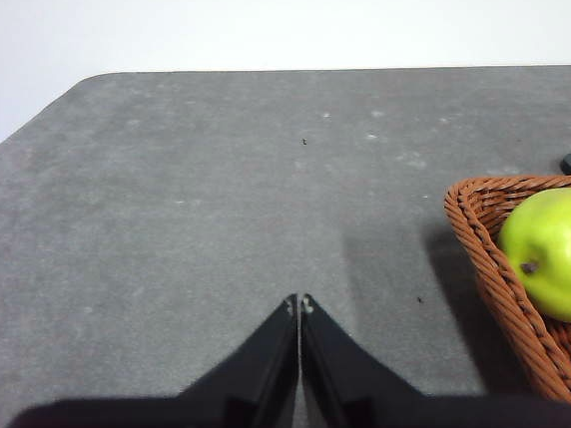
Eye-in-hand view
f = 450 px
Query: Depth reading at the spot at pixel (190, 95)?
a. 65.3 cm
b. 131.8 cm
Result: a
Query: Could you work out the distance between the spot at pixel (500, 17) and the spot at pixel (488, 63)?
a. 28.7 cm
b. 14.2 cm
c. 7.0 cm
d. 58.2 cm
Result: c
Query: i need the depth for the spot at pixel (500, 17)
a. 23.2 cm
b. 40.2 cm
c. 69.8 cm
Result: c
Query: is the spot at pixel (488, 63) closer than 100 cm to the camera
a. Yes
b. No
Result: a
Query: Please estimate how far the spot at pixel (326, 28) lies from the spot at pixel (559, 31).
a. 11.0 cm
b. 20.1 cm
c. 36.7 cm
Result: c
Query: Camera distance of the spot at pixel (331, 241)?
a. 35.3 cm
b. 53.0 cm
Result: a
Query: Work out how far the spot at pixel (326, 28) is from the camera's viewpoint.
a. 138.5 cm
b. 71.2 cm
c. 18.8 cm
d. 36.6 cm
Result: b
Query: What distance is there between the spot at pixel (190, 95) and the spot at pixel (331, 241)?
a. 39.5 cm
b. 67.5 cm
Result: a
